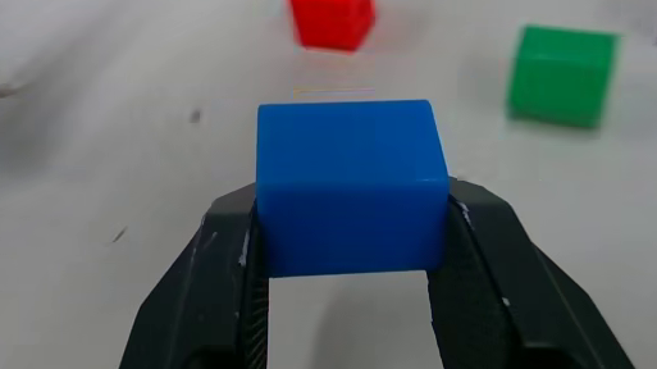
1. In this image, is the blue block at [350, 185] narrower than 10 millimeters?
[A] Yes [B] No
B
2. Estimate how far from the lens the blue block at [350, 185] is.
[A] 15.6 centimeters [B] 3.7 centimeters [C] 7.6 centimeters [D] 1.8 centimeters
C
